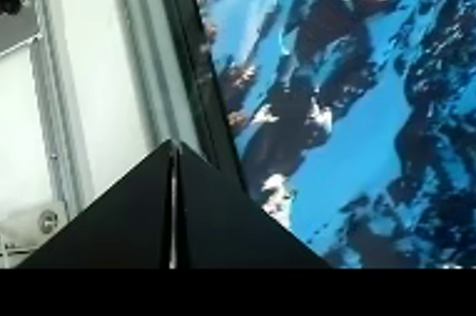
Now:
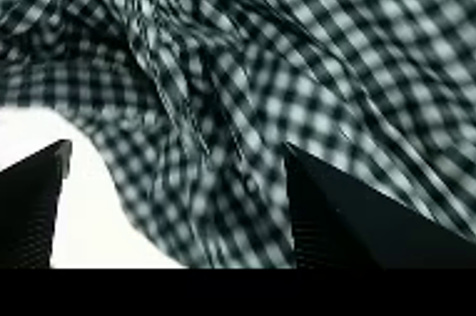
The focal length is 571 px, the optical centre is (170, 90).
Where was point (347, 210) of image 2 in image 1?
on the gripper
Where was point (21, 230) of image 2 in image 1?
on the gripper
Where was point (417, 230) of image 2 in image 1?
on the gripper
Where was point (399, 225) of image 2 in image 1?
on the gripper
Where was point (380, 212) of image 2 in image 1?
on the gripper
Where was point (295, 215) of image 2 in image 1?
on the gripper
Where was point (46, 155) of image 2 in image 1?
on the gripper
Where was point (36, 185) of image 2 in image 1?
on the gripper
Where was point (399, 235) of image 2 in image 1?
on the gripper
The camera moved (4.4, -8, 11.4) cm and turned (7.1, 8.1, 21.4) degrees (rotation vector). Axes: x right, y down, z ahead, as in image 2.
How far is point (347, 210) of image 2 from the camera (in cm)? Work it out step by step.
In image 1: it moves with the camera, so can't triangulate
Depth by eye ≈ 11.9 cm
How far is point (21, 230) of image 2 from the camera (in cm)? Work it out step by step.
In image 1: it moves with the camera, so can't triangulate
Depth by eye ≈ 12.9 cm
